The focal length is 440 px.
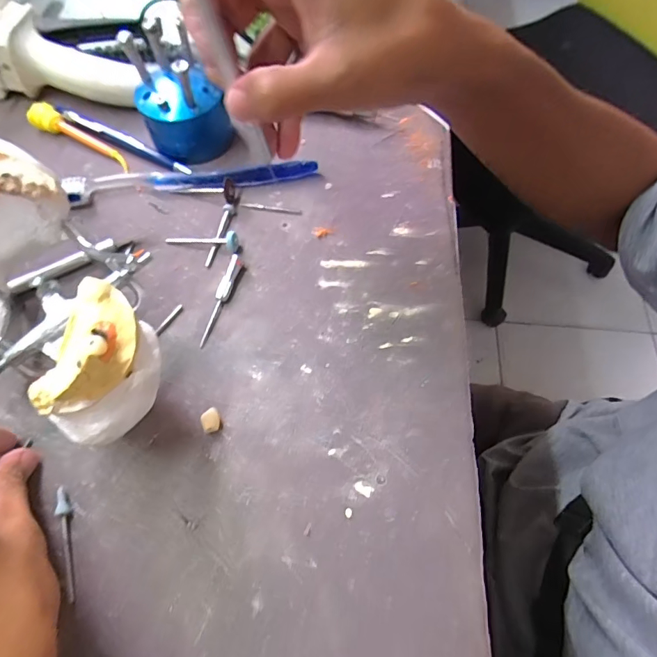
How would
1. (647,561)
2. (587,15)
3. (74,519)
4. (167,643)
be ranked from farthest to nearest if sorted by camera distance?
(587,15)
(647,561)
(74,519)
(167,643)

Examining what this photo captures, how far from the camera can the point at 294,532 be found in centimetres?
20.8

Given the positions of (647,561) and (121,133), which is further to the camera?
(121,133)

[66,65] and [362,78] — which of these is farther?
[66,65]

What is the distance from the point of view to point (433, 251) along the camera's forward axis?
285mm

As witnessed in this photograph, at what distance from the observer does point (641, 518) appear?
26.2cm

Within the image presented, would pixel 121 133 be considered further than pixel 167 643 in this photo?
Yes

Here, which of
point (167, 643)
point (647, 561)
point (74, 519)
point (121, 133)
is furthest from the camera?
point (121, 133)

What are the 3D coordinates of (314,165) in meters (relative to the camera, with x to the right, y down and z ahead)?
(-0.010, -0.115, 0.310)

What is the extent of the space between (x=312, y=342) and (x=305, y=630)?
0.138 meters

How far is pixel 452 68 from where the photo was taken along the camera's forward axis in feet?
0.670

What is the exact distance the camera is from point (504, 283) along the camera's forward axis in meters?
1.136

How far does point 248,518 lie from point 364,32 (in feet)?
0.728

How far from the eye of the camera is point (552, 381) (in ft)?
3.786

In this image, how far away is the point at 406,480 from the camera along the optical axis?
22.0 centimetres

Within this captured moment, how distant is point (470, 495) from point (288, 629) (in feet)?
0.339

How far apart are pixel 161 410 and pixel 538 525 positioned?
13.27 inches

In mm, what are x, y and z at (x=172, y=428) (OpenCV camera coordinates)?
(-81, 52, 229)

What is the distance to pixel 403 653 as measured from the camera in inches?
7.35

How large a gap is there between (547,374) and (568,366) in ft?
0.193

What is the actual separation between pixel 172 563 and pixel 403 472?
0.116 m

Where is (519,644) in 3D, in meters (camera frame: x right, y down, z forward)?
(0.159, 0.263, 0.366)

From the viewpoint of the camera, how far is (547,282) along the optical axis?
3.719 feet
